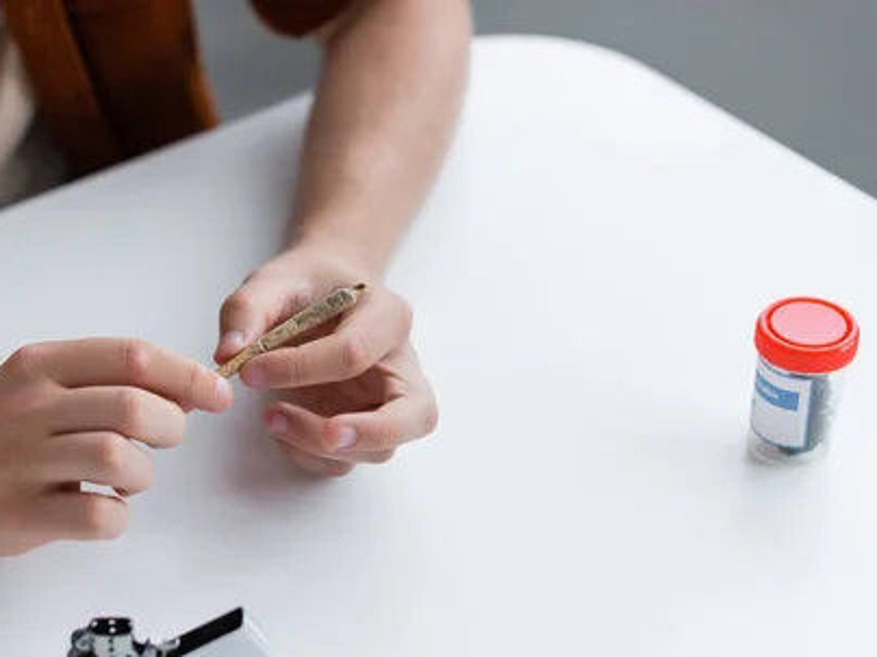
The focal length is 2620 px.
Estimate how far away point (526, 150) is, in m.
1.293
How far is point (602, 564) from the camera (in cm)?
107.2
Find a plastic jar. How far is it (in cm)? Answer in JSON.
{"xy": [799, 378], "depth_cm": 109.0}
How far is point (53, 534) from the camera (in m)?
1.073
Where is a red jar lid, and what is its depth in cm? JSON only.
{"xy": [806, 337], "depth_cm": 109.4}
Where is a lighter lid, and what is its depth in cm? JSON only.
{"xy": [218, 651], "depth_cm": 100.3}
